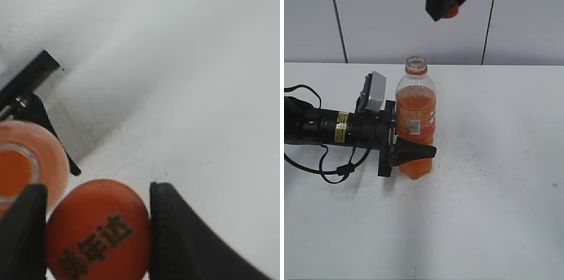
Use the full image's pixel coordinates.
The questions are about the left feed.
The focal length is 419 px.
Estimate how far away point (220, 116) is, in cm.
43.7
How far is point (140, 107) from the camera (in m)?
0.43
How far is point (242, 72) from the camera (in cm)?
44.6
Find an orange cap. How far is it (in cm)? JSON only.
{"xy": [99, 238], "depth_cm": 10.4}
